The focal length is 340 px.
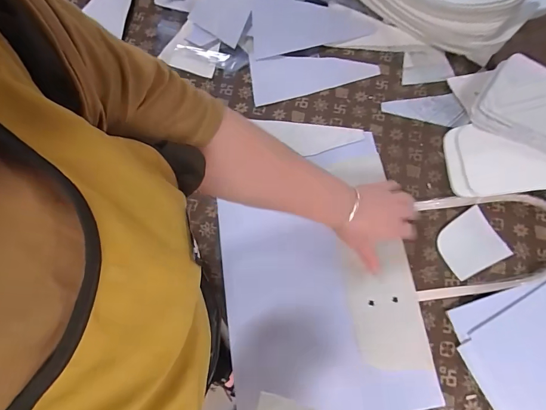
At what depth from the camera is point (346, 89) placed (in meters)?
0.61

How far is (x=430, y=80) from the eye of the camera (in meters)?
0.62

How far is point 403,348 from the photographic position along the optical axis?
46.9cm

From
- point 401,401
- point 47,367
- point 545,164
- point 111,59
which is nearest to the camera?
point 47,367

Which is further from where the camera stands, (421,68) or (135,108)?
(421,68)

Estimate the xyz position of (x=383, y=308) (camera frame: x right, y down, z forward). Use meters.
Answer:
(0.156, 0.147, 0.484)

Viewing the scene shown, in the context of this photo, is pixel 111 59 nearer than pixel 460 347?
Yes

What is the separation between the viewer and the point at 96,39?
0.702ft

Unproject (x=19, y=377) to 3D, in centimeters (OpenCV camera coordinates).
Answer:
(-11.4, 7.7, 14.9)

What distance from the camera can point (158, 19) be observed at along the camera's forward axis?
2.111 feet

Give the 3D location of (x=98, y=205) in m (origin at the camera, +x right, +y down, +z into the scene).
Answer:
(-0.093, 0.000, 0.180)

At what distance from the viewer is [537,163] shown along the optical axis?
503 mm

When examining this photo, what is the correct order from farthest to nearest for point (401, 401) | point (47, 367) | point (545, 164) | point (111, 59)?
1. point (545, 164)
2. point (401, 401)
3. point (111, 59)
4. point (47, 367)

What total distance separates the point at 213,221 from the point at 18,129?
373 mm

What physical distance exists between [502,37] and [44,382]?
0.73 m

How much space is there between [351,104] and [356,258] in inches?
11.01

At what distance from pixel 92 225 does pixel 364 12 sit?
26.42 inches

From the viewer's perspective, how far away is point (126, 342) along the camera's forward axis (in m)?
0.19

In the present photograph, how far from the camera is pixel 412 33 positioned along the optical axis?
2.097 feet

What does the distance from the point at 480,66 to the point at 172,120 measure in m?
0.61

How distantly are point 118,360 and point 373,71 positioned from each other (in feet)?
2.00

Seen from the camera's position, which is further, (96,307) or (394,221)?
(394,221)

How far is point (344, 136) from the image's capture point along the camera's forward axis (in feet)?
1.88
